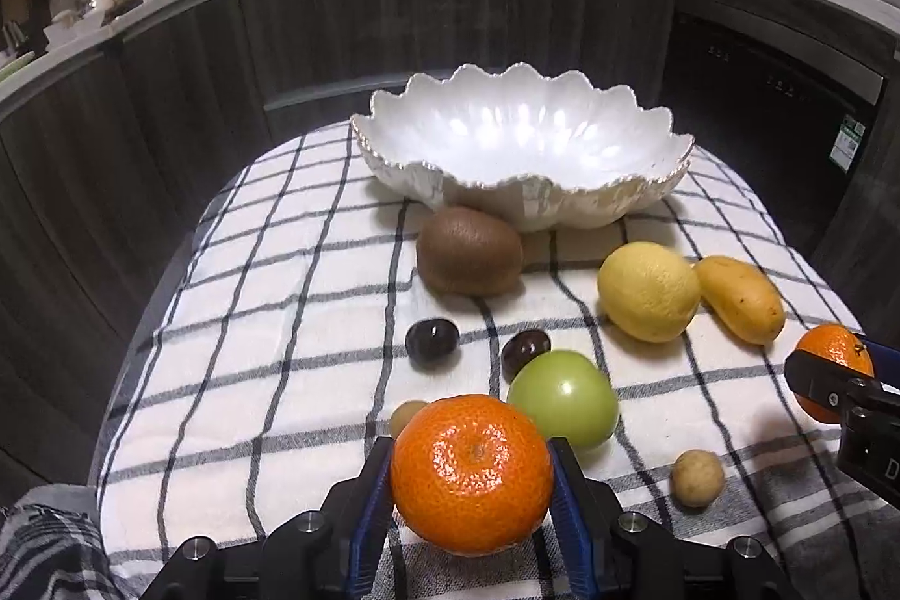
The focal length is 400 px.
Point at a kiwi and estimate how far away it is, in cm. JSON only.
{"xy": [469, 254], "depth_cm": 21.4}
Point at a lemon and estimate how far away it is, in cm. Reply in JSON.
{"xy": [650, 295], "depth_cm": 18.9}
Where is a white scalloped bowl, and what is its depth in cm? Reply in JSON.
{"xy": [527, 148], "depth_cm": 36.9}
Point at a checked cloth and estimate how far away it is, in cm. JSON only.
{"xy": [274, 368], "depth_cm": 21.1}
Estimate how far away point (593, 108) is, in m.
0.36
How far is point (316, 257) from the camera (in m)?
0.27
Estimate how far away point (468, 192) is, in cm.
22.4
